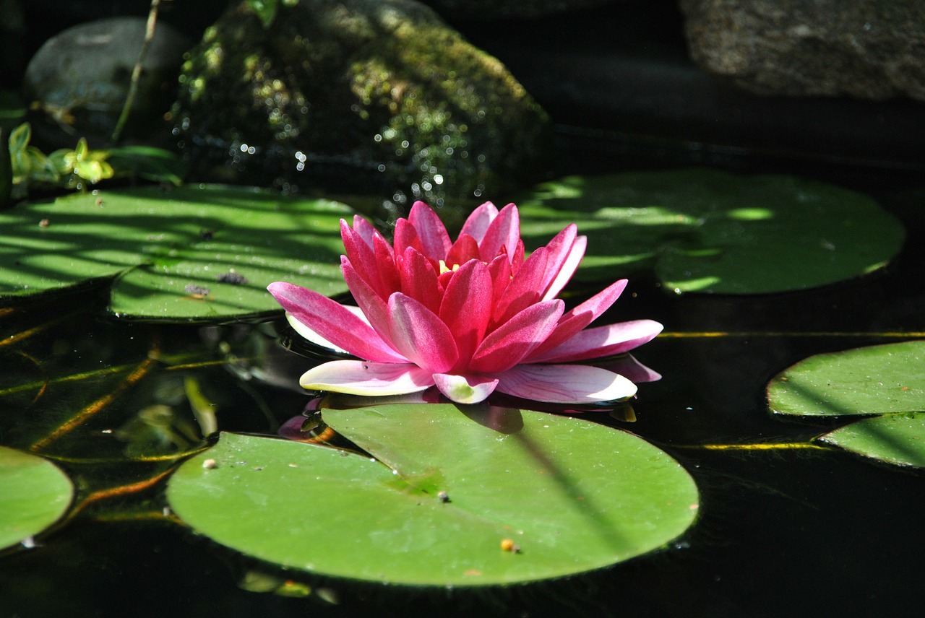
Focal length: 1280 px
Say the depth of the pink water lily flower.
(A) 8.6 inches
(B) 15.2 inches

(B)

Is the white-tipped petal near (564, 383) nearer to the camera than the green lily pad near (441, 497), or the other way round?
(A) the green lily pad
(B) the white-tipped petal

(A)

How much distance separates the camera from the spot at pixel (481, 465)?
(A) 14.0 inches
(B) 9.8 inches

(A)

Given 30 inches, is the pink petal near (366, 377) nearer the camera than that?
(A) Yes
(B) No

(A)

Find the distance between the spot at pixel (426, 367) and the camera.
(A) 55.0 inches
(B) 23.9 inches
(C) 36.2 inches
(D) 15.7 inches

(D)

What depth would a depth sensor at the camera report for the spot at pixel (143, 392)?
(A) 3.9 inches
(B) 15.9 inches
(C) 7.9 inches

(B)

